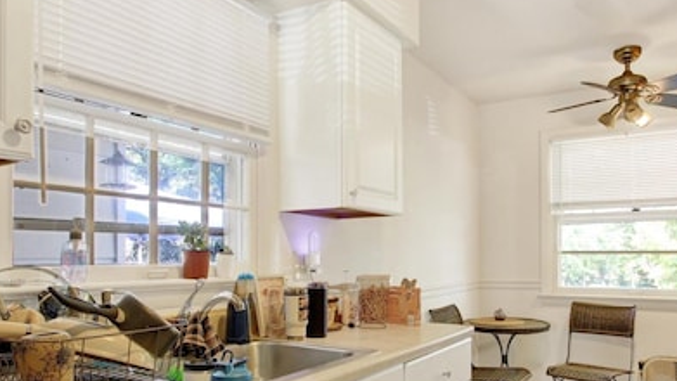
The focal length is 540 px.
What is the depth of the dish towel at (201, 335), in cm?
168.1
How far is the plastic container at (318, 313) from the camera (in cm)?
209.4
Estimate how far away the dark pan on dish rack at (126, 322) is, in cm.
126.5
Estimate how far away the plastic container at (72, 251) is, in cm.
156.3
